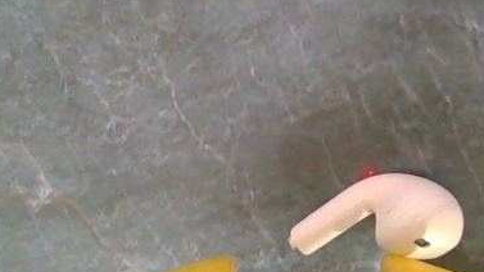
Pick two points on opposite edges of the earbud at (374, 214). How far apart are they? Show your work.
True size: about 2.9 cm
Edges: (313, 212), (462, 218)
Apparent size = sqrt((462 - 313)^2 + (218 - 212)^2) = 149 px
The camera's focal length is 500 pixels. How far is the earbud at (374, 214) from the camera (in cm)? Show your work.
Distance from the camera = focal length * true size / apparent size = 500 * 2.9 / 149 = 9.7 cm
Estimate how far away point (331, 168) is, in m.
0.099
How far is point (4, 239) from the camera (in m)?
0.135
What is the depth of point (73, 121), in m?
0.117
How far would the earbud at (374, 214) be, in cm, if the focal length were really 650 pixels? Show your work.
Distance from the camera = focal length * true size / apparent size = 650 * 2.9 / 149 = 12.7 cm
